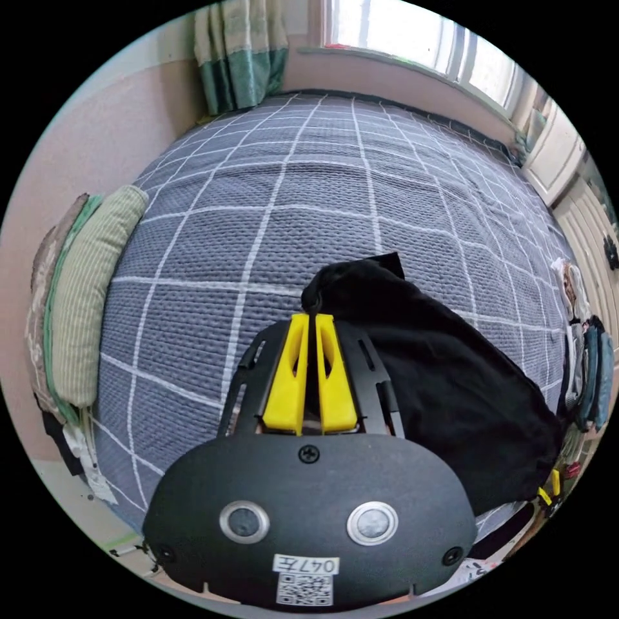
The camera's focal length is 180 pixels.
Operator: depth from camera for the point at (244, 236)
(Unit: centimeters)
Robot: 27.8 centimeters
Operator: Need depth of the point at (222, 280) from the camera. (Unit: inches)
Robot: 10.0 inches
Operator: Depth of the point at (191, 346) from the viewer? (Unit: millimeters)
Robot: 224 millimeters
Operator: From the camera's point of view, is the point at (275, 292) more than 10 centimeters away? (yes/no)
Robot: Yes
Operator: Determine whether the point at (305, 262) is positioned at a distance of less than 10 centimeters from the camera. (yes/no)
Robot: No
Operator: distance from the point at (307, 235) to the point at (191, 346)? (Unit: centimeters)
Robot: 24.4 centimeters
